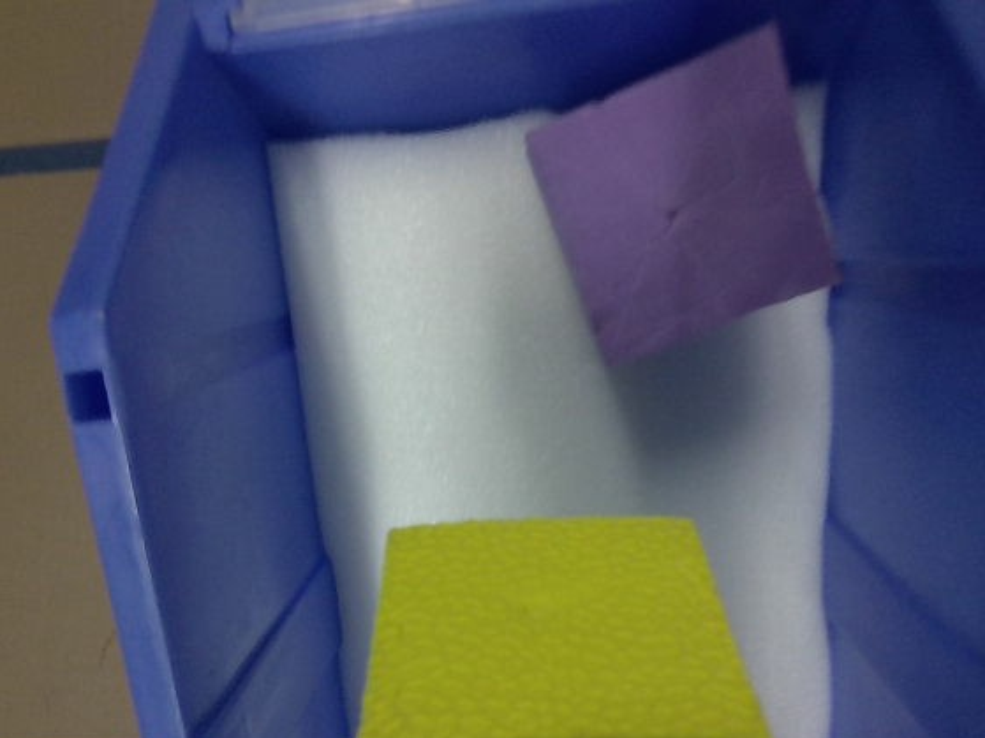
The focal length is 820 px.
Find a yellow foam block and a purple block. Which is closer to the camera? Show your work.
Yellow foam block: at (561, 700), depth ≈ 11.8 cm
Purple block: at (679, 192), depth ≈ 19.1 cm
Compare the depths: 11.8 < 19.1
Closer: yellow foam block
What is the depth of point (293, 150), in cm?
25.6
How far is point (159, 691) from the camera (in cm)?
18.3
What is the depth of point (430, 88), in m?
0.235
